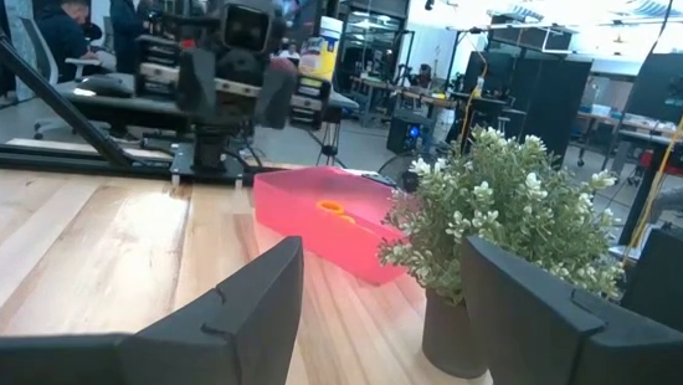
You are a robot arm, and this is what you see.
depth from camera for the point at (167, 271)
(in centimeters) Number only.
44.4
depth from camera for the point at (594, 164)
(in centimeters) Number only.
528.3
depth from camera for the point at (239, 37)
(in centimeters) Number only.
37.7
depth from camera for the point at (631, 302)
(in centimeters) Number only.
209.6
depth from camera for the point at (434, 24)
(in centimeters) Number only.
534.6
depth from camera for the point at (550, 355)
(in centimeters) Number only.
6.8
